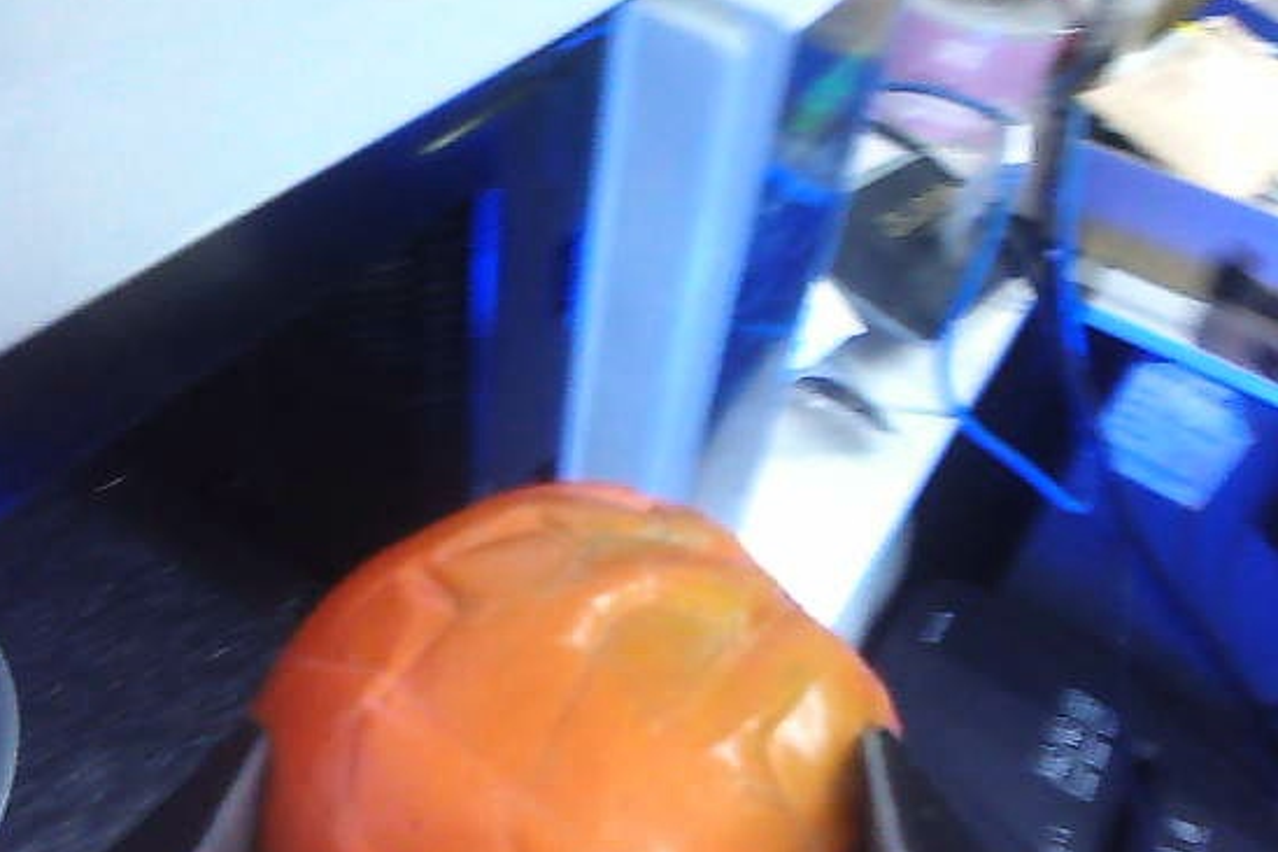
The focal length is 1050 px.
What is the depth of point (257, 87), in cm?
16.0
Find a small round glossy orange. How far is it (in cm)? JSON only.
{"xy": [562, 685], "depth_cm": 9.4}
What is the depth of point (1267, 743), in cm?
68.2
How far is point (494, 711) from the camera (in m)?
0.09
